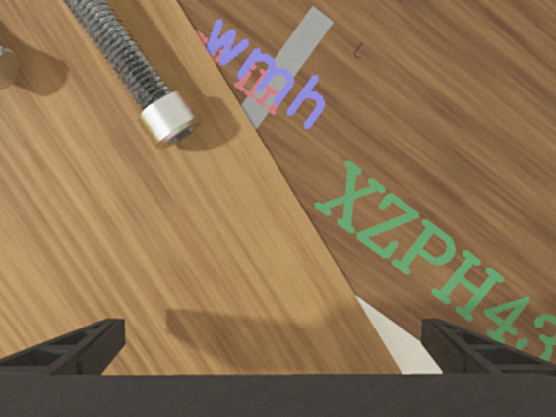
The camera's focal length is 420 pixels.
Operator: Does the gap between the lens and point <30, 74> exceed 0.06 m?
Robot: yep
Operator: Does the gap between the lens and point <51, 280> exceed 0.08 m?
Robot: yep
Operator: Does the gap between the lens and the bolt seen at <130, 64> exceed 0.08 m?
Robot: yep
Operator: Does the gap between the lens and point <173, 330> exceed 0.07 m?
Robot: yep
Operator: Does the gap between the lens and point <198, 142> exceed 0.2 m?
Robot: nope
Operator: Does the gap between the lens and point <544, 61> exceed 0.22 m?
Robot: nope
